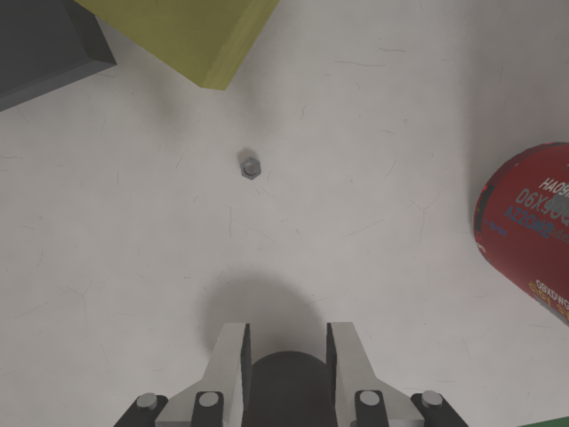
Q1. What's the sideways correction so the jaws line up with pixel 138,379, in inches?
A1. left: 3.6 inches

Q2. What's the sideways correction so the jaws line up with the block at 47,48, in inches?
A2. left: 3.8 inches

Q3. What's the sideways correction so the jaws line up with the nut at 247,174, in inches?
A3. left: 0.8 inches

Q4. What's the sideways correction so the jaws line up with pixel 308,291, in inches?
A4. right: 0.5 inches

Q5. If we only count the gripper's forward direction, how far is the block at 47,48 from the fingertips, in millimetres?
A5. 53 millimetres

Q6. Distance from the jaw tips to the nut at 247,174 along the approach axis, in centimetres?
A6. 7.4 centimetres

